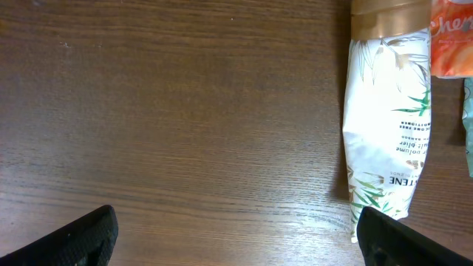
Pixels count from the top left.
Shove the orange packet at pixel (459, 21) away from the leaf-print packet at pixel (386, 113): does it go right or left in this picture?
Right.
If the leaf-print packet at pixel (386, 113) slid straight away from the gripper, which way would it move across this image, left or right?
Right.
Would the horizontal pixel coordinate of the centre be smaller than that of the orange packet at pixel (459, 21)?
Yes.
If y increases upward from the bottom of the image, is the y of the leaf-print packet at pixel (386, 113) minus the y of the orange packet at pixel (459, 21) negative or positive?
Negative.
